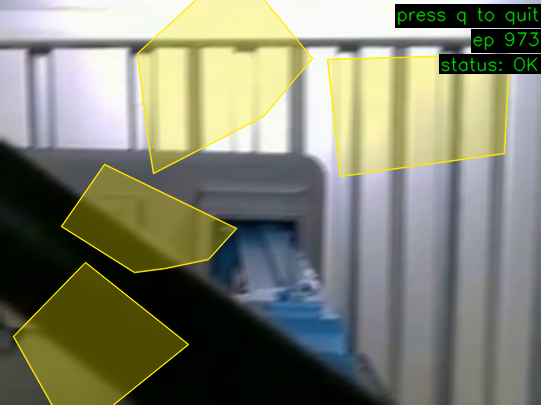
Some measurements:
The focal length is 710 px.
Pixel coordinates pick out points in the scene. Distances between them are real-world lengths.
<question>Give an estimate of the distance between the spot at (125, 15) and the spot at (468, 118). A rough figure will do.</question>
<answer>0.14m</answer>
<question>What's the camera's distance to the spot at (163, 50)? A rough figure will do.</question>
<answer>0.27m</answer>
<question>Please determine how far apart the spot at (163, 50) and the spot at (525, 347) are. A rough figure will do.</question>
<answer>0.19m</answer>
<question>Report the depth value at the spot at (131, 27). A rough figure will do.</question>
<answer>0.27m</answer>
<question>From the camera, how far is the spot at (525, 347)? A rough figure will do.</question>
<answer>0.29m</answer>
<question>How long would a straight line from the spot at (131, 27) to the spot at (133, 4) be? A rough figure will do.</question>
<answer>0.01m</answer>
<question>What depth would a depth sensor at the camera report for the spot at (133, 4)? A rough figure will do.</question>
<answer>0.27m</answer>
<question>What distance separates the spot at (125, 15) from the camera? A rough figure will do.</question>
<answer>0.27m</answer>
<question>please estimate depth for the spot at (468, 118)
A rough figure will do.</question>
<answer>0.28m</answer>
